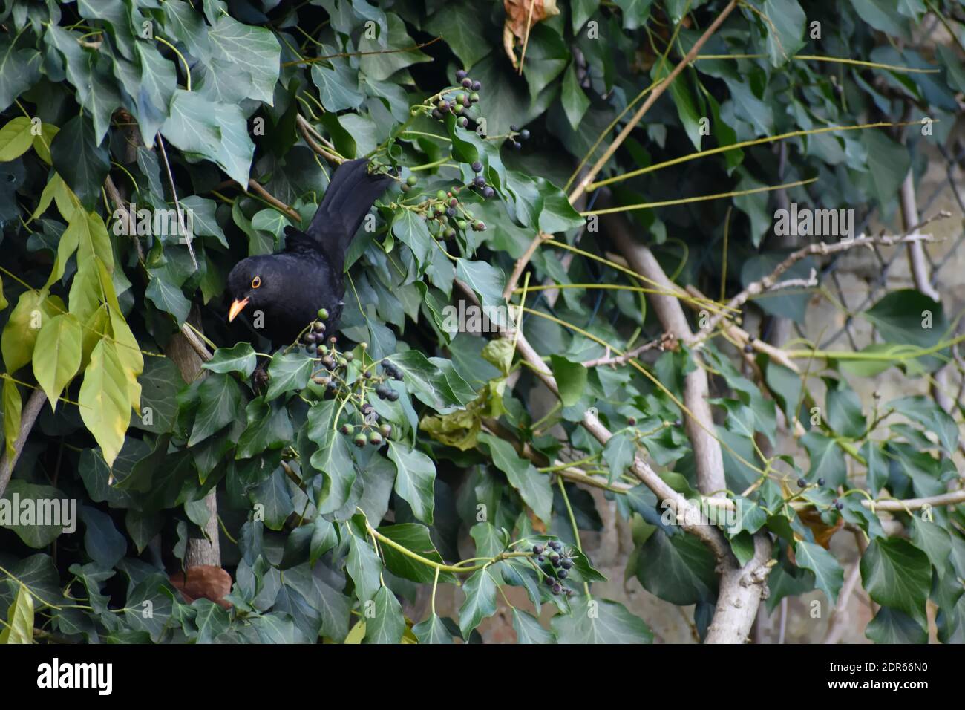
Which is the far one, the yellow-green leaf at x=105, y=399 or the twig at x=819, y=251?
the twig

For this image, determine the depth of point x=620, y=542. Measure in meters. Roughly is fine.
approximately 1.37 meters

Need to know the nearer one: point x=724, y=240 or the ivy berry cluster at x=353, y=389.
the ivy berry cluster at x=353, y=389

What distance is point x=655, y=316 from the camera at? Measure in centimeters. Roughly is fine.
approximately 134 centimeters

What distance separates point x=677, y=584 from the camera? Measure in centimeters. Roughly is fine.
approximately 116 centimeters

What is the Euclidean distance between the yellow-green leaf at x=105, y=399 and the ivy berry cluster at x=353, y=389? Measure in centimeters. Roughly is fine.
approximately 15 centimeters

